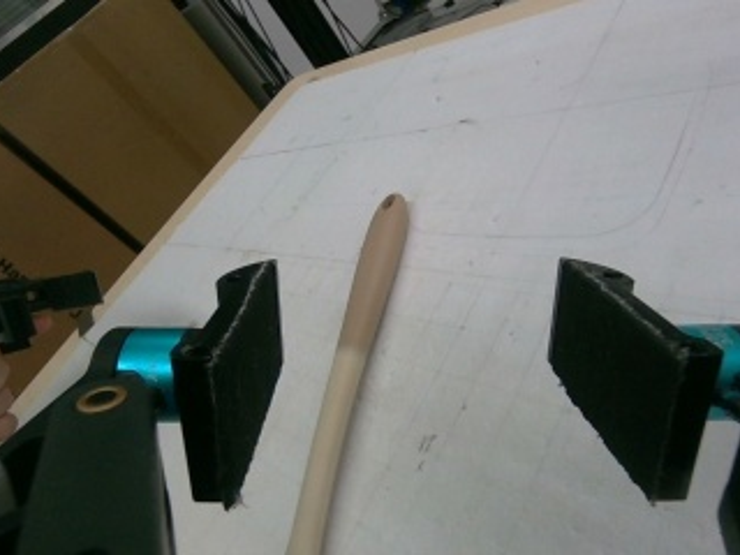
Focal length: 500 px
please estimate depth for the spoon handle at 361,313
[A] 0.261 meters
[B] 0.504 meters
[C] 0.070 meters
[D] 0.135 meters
A
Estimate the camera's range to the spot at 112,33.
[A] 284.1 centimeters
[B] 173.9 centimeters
B
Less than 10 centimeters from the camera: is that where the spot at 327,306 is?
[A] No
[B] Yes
A
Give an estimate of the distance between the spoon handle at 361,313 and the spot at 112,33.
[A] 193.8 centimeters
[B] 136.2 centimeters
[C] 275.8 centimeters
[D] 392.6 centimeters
A
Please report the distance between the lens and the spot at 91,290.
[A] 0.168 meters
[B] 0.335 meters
B
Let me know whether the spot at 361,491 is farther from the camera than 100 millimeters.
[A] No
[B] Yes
B
